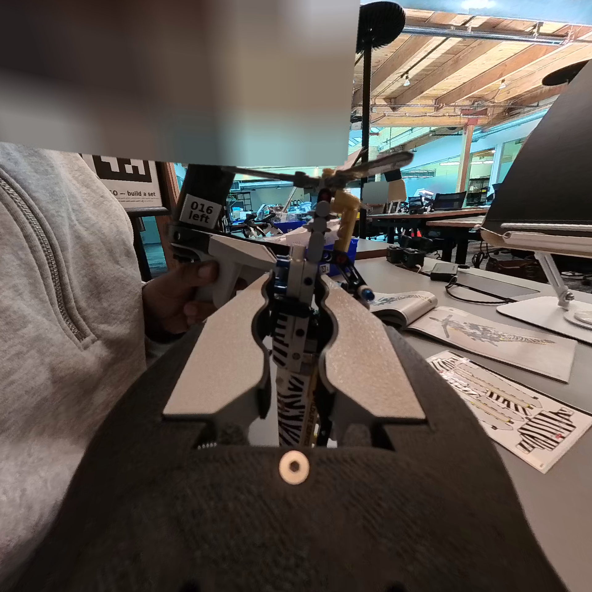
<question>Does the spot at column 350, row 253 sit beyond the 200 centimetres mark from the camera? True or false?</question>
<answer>False.</answer>
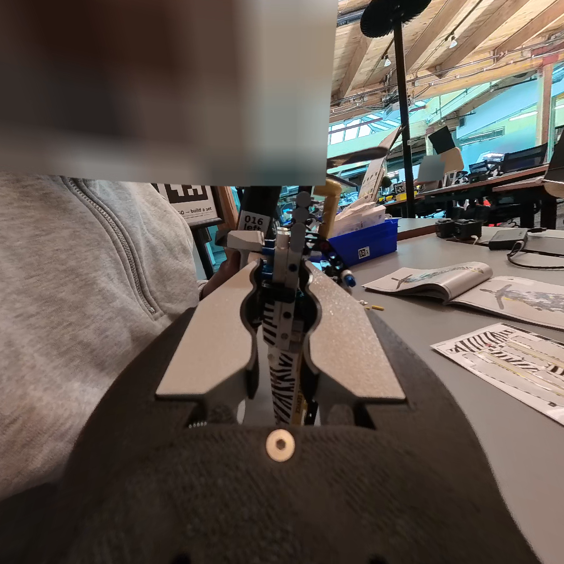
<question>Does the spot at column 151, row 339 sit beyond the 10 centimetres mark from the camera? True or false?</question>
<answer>True.</answer>
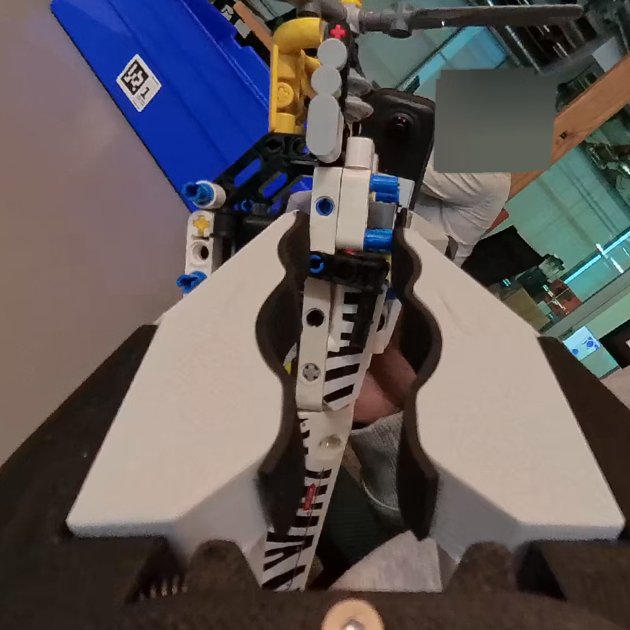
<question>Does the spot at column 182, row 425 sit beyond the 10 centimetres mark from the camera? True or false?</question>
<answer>False.</answer>
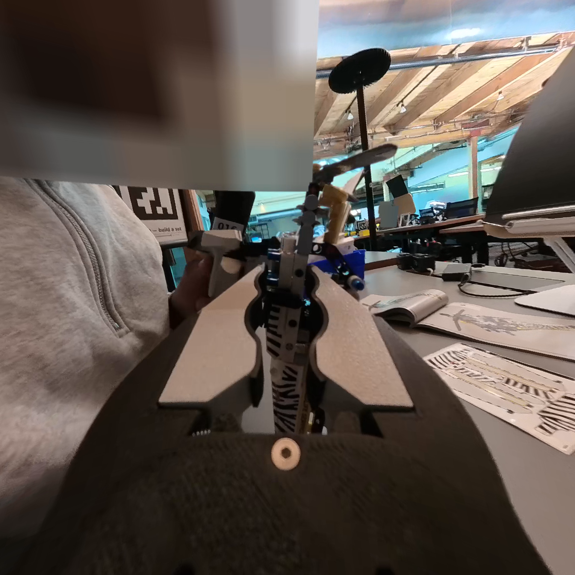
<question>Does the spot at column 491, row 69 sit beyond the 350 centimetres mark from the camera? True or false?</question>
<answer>True.</answer>
